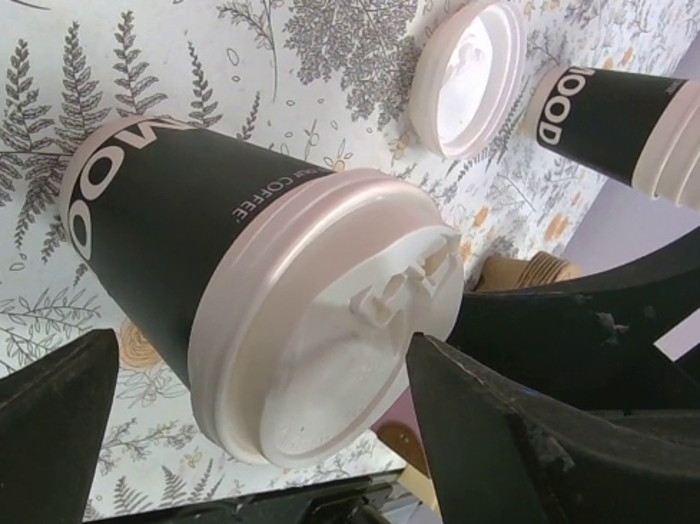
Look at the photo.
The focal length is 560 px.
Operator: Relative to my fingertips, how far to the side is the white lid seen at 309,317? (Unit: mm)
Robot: 11 to the right
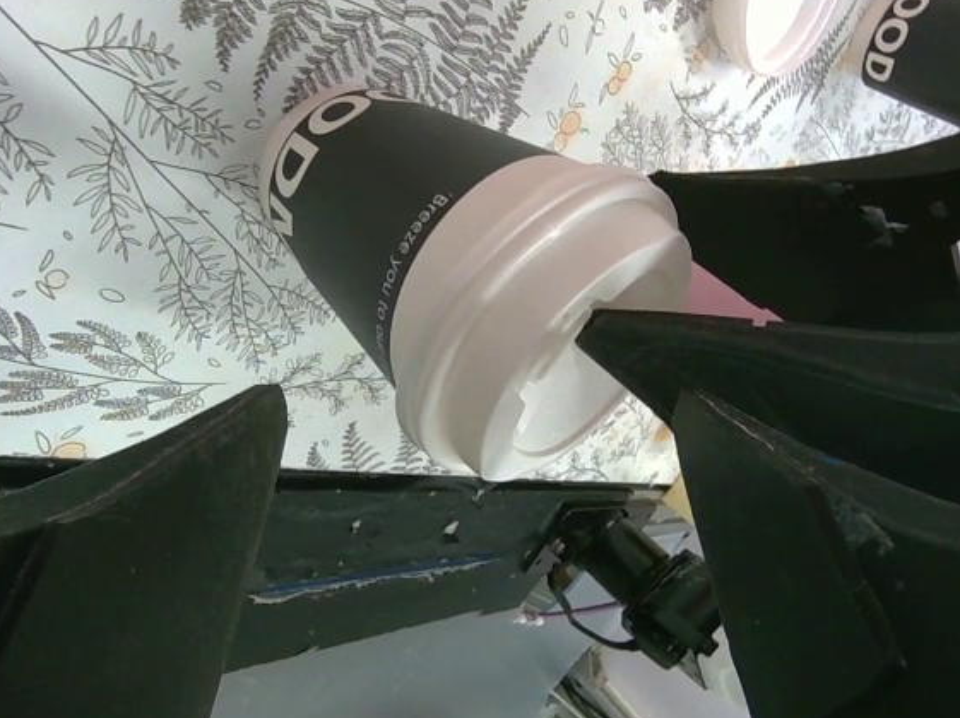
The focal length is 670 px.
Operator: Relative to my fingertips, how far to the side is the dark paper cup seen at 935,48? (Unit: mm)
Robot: 274 to the right
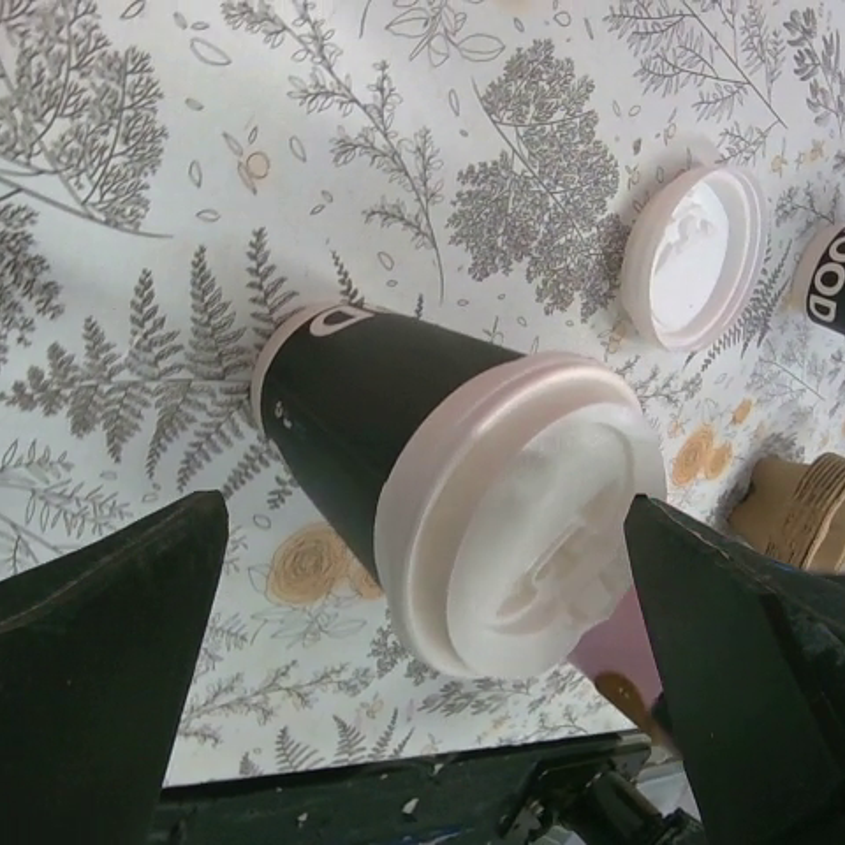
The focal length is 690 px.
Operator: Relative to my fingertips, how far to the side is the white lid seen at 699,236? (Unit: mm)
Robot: 134 to the right
